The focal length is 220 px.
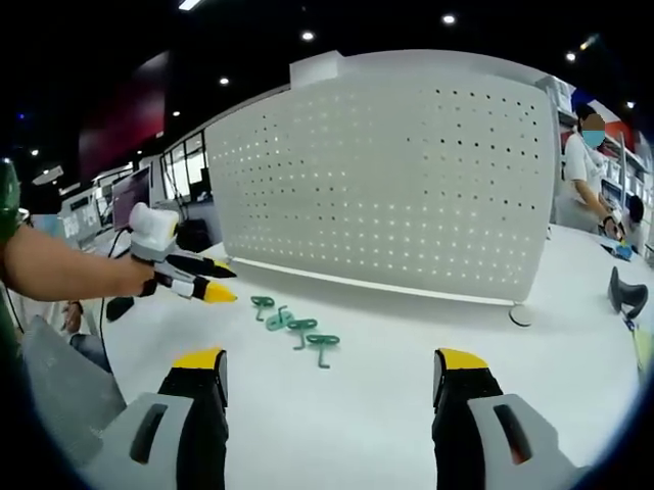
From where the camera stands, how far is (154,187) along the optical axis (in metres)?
4.279

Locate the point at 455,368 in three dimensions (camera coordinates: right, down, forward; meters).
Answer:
(0.060, 0.055, 0.080)

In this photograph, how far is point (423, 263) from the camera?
1.086 ft

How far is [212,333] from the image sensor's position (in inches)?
11.68

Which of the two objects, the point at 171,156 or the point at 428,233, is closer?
the point at 428,233

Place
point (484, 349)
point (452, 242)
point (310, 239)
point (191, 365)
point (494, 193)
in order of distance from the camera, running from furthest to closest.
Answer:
point (310, 239) → point (452, 242) → point (494, 193) → point (484, 349) → point (191, 365)

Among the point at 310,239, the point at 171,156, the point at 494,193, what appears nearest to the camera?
the point at 494,193

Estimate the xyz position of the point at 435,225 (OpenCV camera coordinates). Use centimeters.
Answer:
(15.9, -4.2, 29.8)

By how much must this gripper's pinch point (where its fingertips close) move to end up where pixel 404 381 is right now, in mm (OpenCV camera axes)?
(73, 92, 78)

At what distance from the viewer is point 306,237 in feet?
1.359

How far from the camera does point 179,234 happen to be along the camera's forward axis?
2.152 m

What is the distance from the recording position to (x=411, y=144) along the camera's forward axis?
0.869 ft

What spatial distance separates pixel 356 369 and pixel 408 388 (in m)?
0.068

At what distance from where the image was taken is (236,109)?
132.51 inches

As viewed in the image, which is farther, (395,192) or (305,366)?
(395,192)

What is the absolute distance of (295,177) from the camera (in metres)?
0.370

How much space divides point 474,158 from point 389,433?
0.348m

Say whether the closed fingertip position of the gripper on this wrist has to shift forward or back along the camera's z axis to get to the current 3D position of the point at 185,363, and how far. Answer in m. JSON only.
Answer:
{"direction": "back", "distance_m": 0.052}

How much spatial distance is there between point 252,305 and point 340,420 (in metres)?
0.258

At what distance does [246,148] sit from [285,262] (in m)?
0.264

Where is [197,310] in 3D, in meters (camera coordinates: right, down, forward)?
(-0.257, 0.113, 0.352)

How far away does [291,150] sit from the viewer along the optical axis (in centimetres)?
35.0

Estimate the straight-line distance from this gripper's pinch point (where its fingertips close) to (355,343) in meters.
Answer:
0.161

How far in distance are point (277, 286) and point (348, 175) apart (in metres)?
0.253

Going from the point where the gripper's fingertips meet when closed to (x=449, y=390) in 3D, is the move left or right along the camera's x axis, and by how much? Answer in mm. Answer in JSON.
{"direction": "right", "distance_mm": 38}

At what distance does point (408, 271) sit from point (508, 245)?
179mm

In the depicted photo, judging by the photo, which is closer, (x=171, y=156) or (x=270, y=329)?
(x=270, y=329)
